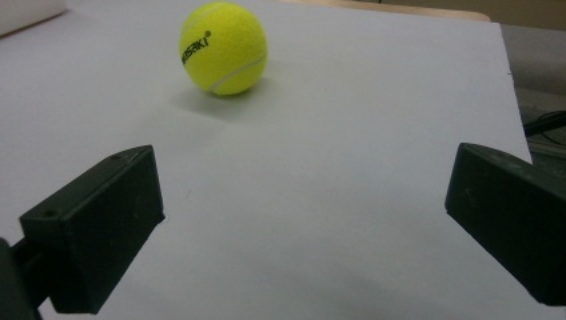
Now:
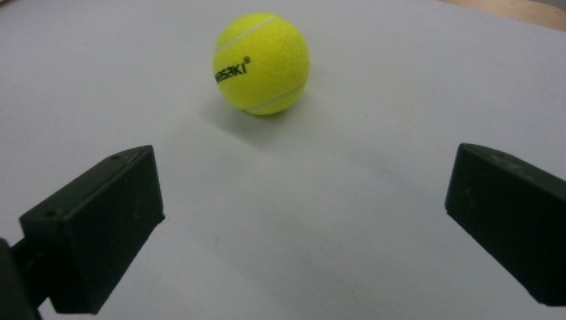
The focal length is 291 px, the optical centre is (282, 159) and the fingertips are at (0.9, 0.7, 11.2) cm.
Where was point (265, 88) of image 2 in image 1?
[226, 58]
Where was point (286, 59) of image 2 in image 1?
[243, 32]
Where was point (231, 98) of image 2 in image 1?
[197, 76]
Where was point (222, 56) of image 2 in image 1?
[186, 36]
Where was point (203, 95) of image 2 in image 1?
[173, 86]
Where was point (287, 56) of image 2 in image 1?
[244, 30]
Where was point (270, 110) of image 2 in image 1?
[235, 85]
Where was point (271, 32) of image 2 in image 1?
[227, 10]
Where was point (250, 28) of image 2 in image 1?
[209, 9]
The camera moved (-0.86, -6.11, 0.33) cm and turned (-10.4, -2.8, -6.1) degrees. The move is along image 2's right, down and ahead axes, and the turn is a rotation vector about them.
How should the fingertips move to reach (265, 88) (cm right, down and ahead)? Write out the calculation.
Match in image 1: (226, 58)
Lens distortion: small
With the camera's turn undone = (226, 58) rotated by (10.4, 2.8, 6.1) degrees = (251, -10)
Shift in y = -10 − 88 = -98 px
Pixels from centre = -10 − 159 = -169 px
Depth = (focal length × move down − pixels from centre × move ahead) ÷ shift = (291 × (-6.11) − (-169) × 0.33) ÷ (-98) = (-1778.01 − (-55.77)) ÷ (-98) = -1722.24 ÷ (-98) = 17.6 cm
Right of the camera = (x − centre x) × depth ÷ focal length = (265 − 282) × 17.6 ÷ 291 = -1.0 cm
Down from the camera = (y − centre y) × depth ÷ focal length = (88 − 159) × 17.6 ÷ 291 = -4.3 cm
Offset = (right, down, depth) − fingertips = (-1.0, -4.3, 17.6) − (0.9, 0.7, 11.2) = (-1.9, -5.0, 6.4) cm
Between the fingers? no
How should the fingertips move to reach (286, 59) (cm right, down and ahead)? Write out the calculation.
Match in image 1: (243, 32)
Lens distortion: small
With the camera's turn undone = (243, 32) rotated by (10.4, 2.8, 6.1) degrees = (272, -39)
Shift in y = -39 − 59 = -98 px
Pixels from centre = -39 − 159 = -198 px
Depth = (focal length × move down − pixels from centre × move ahead) ÷ shift = (291 × (-6.11) − (-198) × 0.33) ÷ (-98) = (-1778.01 − (-65.34)) ÷ (-98) = -1712.67 ÷ (-98) = 17.5 cm
Right of the camera = (x − centre x) × depth ÷ focal length = (286 − 282) × 17.5 ÷ 291 = 0.2 cm
Down from the camera = (y − centre y) × depth ÷ focal length = (59 − 159) × 17.5 ÷ 291 = -6.0 cm
Offset = (right, down, depth) − fingertips = (0.2, -6.0, 17.5) − (0.9, 0.7, 11.2) = (-0.7, -6.7, 6.3) cm
Between the fingers? no
